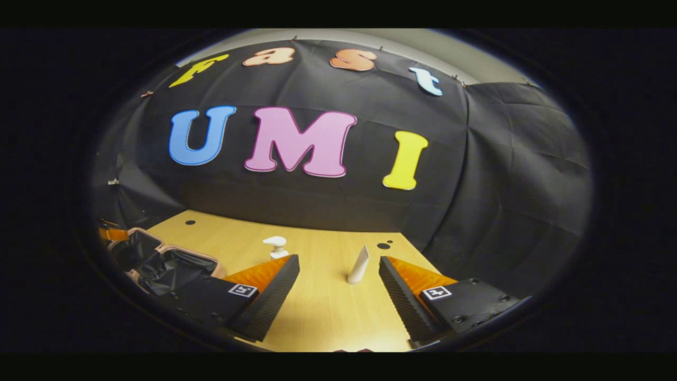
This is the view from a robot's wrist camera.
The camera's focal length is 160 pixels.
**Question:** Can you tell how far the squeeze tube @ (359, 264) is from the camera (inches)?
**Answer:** 15.1 in

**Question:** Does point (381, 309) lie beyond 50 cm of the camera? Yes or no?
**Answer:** no

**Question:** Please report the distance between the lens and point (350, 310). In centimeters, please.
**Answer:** 30.5 cm

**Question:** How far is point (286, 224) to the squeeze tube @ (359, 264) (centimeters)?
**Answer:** 43.5 cm

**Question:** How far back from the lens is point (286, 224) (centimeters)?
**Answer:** 69.8 cm

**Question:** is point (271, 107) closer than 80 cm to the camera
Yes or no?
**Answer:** yes

